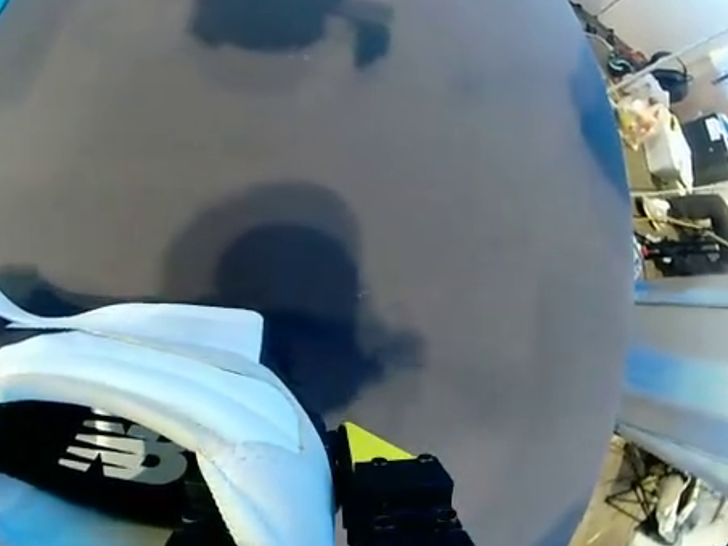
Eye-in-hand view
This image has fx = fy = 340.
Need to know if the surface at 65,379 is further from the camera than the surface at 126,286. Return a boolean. false
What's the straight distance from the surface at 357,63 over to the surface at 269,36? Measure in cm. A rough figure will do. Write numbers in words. six centimetres
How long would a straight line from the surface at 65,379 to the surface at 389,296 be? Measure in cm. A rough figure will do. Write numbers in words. fifteen centimetres
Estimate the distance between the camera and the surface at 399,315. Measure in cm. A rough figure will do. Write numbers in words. eighteen centimetres
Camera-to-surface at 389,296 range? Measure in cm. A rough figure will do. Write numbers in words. eighteen centimetres
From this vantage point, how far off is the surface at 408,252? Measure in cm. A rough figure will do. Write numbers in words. eighteen centimetres
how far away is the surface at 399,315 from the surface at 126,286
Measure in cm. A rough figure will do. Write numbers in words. fifteen centimetres
